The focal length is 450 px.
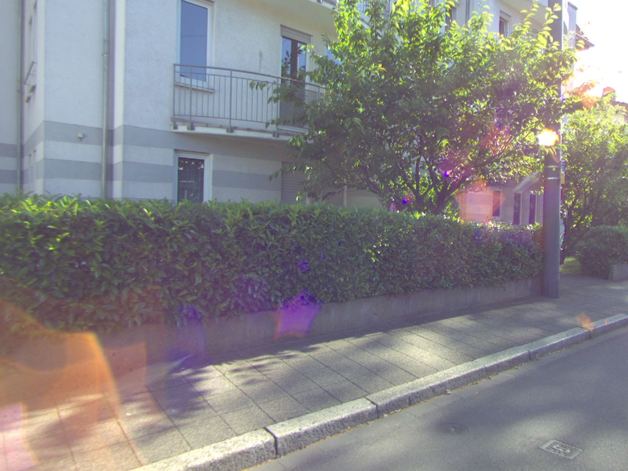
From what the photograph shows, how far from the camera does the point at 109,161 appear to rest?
28.1ft

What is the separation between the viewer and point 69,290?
12.4 ft

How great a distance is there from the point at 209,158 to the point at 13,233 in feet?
18.3

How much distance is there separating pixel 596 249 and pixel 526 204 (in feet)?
16.8

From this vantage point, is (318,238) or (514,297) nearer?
(318,238)

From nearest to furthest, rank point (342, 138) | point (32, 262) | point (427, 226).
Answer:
point (32, 262)
point (427, 226)
point (342, 138)

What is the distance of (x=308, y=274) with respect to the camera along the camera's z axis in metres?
4.96

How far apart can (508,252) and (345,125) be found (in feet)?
10.9

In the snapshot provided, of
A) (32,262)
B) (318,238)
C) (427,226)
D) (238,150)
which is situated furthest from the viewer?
(238,150)

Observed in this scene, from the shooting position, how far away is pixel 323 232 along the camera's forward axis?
4.99 m

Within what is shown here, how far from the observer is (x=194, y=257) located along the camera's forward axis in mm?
4277

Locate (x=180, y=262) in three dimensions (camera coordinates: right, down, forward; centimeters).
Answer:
(-119, 23, 420)

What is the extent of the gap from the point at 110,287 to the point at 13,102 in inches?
399

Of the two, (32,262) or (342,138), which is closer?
(32,262)

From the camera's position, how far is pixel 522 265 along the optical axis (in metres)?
7.54

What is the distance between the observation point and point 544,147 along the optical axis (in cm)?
735

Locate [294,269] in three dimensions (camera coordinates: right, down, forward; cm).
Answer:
(-19, 34, 482)

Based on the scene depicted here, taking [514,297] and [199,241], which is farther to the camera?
[514,297]

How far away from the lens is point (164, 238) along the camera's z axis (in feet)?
13.3

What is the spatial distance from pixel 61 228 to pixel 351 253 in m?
2.85

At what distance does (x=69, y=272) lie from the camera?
375cm

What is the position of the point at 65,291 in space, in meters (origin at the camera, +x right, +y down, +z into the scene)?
(-1.93, 0.42, 3.76)

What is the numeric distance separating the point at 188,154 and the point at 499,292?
6052 mm
